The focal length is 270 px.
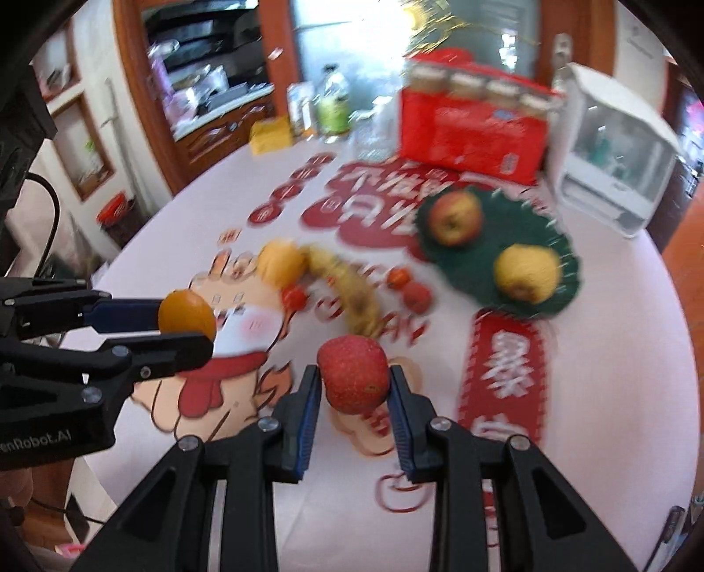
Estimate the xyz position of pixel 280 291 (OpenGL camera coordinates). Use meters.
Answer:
(-0.082, 0.013, -0.300)

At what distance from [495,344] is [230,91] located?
1.849m

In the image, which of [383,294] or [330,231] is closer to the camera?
[383,294]

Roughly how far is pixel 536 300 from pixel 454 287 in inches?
3.71

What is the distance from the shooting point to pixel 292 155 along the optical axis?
530 mm

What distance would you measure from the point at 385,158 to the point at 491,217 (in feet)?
0.833

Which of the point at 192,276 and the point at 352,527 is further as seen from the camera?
the point at 192,276

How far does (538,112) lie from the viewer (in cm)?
29.5

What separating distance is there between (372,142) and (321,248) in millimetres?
314

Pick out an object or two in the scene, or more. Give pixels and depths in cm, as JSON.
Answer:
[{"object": "banana", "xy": [352, 293], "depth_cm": 25.3}, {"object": "red-yellow apple", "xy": [456, 217], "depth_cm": 27.6}, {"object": "green bottle", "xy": [335, 106], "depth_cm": 48.6}, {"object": "yellow box", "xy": [271, 134], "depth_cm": 53.3}, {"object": "red apple", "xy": [354, 374], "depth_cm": 9.6}, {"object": "yellow pear", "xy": [526, 273], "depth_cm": 22.1}]

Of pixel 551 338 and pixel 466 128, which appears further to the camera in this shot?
pixel 466 128

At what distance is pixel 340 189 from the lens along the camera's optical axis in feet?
1.379

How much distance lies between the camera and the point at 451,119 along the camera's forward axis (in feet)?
1.190

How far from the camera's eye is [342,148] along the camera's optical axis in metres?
0.531

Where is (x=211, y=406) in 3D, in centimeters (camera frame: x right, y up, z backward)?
(-13.8, -10.2, -22.3)

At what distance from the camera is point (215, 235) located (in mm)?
378

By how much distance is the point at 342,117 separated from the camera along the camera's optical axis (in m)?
0.516

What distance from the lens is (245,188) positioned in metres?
0.458
